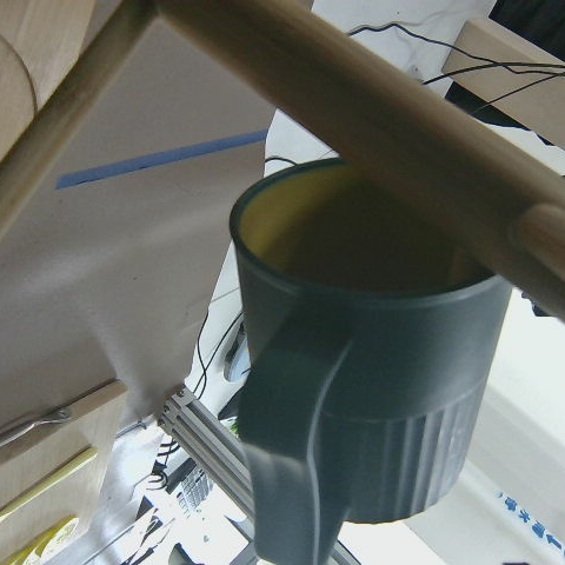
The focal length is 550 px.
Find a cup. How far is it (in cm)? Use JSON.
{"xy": [373, 390], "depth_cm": 12.9}
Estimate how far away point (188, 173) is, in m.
0.417
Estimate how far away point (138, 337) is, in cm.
52.7
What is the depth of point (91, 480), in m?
0.633
